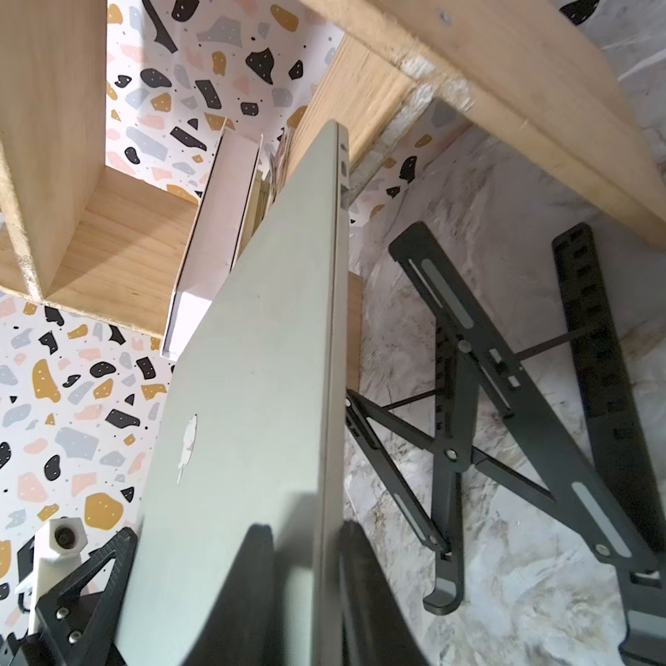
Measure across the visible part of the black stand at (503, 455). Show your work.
Physical size ≈ 19.1 cm
Edge pixels: (386, 486), (638, 421)
Size in pixels = √((638 - 386)² + (486 - 421)²) = 260 px
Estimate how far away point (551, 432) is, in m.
0.211
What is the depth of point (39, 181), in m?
0.312
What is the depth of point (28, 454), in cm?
64.3
